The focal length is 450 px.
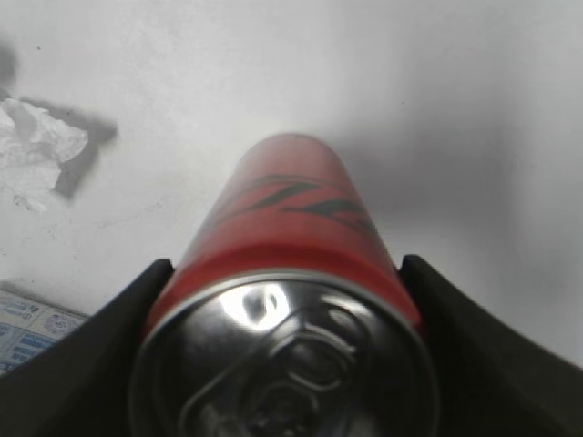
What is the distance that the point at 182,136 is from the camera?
0.208 metres

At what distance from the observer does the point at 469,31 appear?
193mm

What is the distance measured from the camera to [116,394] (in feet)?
0.261

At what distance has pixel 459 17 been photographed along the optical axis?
7.53 inches

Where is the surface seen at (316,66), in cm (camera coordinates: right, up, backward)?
(1.0, 6.0, -19.8)

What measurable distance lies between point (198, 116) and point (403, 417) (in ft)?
0.522

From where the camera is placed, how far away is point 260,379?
0.080m

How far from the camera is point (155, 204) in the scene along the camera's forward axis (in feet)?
0.717

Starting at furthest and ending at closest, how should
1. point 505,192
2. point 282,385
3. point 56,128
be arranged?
point 505,192, point 56,128, point 282,385

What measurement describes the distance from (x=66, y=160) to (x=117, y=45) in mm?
55

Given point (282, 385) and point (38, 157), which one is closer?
point (282, 385)

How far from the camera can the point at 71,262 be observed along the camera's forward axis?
0.229 m

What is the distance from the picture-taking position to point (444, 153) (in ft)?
0.685

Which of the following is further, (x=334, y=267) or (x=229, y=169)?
(x=229, y=169)

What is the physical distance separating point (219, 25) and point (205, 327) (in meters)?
0.151

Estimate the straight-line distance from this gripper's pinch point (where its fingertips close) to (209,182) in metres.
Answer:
0.107

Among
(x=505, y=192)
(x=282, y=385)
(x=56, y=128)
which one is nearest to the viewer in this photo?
(x=282, y=385)

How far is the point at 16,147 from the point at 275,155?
0.373 ft

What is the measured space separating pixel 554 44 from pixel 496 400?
18.1 centimetres

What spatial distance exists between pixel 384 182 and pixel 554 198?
3.18 inches

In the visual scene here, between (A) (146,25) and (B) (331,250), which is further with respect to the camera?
(A) (146,25)

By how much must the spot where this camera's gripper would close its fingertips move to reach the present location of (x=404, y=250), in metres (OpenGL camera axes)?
(0.056, 0.001, -0.103)

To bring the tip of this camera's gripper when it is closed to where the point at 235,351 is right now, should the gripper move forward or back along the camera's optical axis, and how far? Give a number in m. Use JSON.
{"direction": "back", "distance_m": 0.041}

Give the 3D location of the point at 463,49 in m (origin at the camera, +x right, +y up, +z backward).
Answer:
(0.074, 0.066, -0.195)

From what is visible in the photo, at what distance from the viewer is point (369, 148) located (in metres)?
0.209

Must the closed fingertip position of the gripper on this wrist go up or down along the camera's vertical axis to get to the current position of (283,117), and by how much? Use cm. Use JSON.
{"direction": "up", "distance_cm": 6.4}

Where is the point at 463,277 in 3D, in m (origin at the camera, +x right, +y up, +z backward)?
(0.086, -0.038, -0.228)
